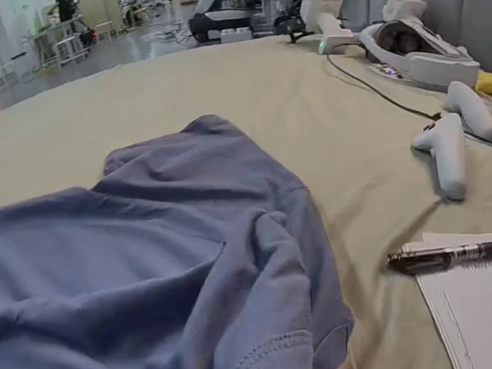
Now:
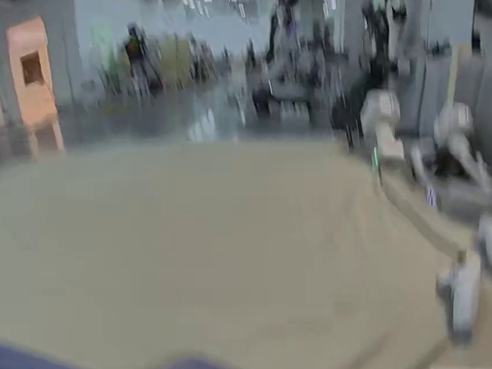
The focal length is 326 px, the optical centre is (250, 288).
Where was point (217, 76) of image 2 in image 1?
[151, 17]
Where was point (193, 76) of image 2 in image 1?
[126, 21]
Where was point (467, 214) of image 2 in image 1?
[432, 83]
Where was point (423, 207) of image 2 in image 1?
[383, 78]
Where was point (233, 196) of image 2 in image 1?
[165, 100]
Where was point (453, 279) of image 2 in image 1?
[430, 136]
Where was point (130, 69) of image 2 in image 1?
[59, 30]
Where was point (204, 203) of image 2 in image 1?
[133, 113]
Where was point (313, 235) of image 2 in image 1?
[258, 116]
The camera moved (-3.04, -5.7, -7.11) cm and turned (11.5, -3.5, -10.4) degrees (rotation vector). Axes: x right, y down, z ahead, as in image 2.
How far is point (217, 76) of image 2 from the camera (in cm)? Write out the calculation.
In image 1: (151, 17)
Lens distortion: too large to triangulate
Depth: about 576.2 cm
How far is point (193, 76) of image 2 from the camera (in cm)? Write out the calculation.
In image 1: (126, 21)
Lens distortion: too large to triangulate
Depth: about 573.3 cm
